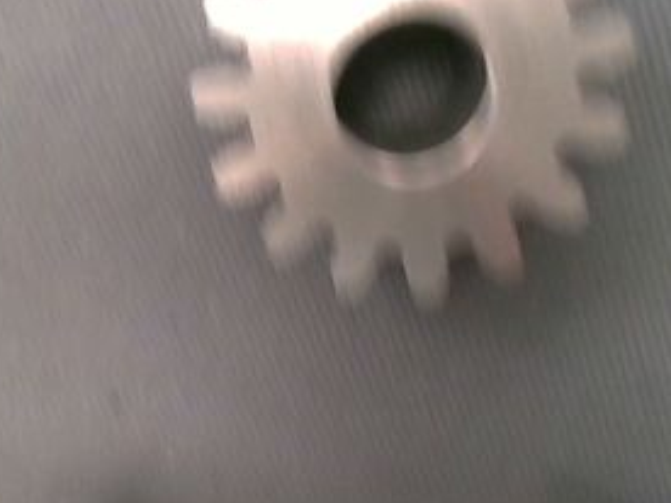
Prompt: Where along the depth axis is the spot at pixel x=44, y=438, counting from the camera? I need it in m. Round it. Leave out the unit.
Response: 0.13

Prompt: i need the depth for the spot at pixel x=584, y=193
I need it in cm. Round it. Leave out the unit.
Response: 12

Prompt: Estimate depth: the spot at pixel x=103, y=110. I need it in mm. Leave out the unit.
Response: 115

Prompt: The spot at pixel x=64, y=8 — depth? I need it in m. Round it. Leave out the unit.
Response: 0.11

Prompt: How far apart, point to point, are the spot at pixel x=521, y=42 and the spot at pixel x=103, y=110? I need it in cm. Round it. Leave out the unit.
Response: 5

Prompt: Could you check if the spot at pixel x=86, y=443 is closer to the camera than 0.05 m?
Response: nope

